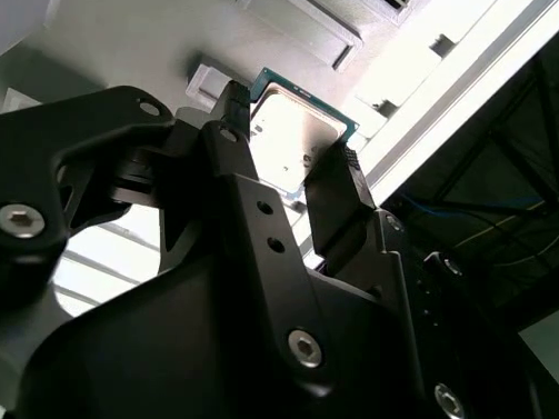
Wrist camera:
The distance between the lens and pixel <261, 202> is 94 mm.
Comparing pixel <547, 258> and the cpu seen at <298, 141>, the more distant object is pixel <547, 258>.
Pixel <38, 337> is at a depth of 63 mm.
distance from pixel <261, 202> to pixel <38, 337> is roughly 49 mm
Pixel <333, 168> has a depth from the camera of 156 mm.
